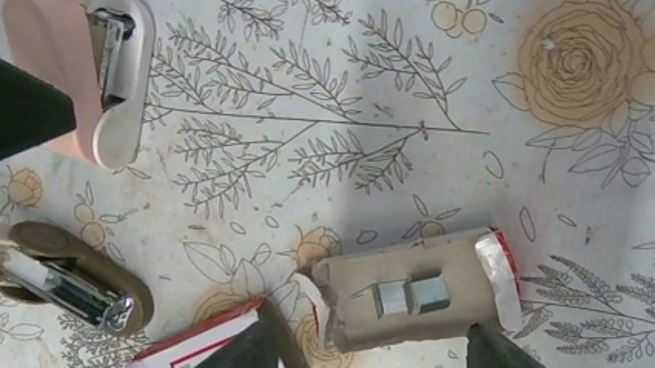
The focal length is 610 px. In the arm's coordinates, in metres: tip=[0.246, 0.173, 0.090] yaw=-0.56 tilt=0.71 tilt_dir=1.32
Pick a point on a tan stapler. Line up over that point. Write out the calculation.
Tan stapler: at (34, 260)
Where the gripper would land: (430, 269)
Gap right in the picture ≈ -0.163 m
Gap up in the picture ≈ 0.000 m
Picture right, in the arm's axes = (cos(yaw), sin(yaw)) = (cos(-0.56), sin(-0.56)) = (0.847, -0.531)
Picture up, in the arm's axes = (-sin(yaw), cos(yaw)) = (0.531, 0.847)
Move = gap right × picture right + gap up × picture up = -0.163 × (0.847, -0.531) + 0.000 × (0.531, 0.847) = (-0.138, 0.087) m
New position = tip + move = (0.246, 0.173) + (-0.138, 0.087) = (0.108, 0.260) m
Distance to move = √((-0.138)² + 0.087²) = 0.163 m
Lined up before the move (within 0.02 m)? 0.163 ≥ 0.02, so no
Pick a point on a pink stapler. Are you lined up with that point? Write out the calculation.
Pink stapler: at (93, 53)
Where the gripper would land: (430, 269)
Gap right in the picture ≈ -0.120 m
Gap up in the picture ≈ 0.080 m
Picture right, in the arm's axes = (cos(yaw), sin(yaw)) = (cos(-0.56), sin(-0.56)) = (0.847, -0.531)
Picture up, in the arm's axes = (-sin(yaw), cos(yaw)) = (0.531, 0.847)
Move = gap right × picture right + gap up × picture up = -0.120 × (0.847, -0.531) + 0.080 × (0.531, 0.847) = (-0.059, 0.131) m
New position = tip + move = (0.246, 0.173) + (-0.059, 0.131) = (0.187, 0.304) m
Distance to move = √((-0.059)² + 0.131²) = 0.144 m
Lined up (within 0.02 m)? 0.144 ≥ 0.02, so no
